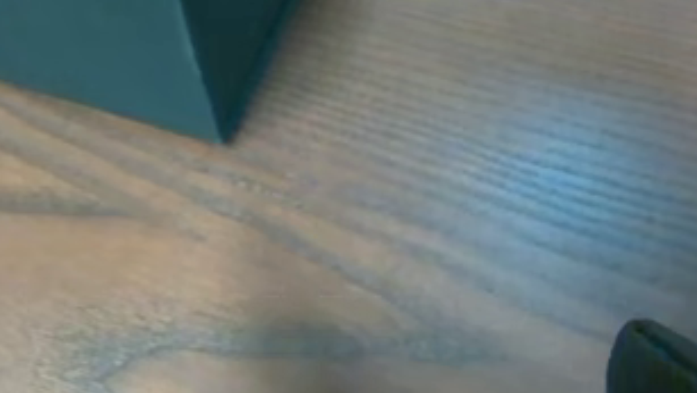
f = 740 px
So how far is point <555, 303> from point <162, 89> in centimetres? 12.4 cm
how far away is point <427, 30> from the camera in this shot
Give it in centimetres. 25.6 cm
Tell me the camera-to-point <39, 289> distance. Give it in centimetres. 21.2 cm
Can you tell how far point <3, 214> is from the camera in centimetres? 22.4 cm
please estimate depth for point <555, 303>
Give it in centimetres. 21.2 cm
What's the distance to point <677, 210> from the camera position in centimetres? 22.4 cm
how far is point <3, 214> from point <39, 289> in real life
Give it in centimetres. 3.1 cm
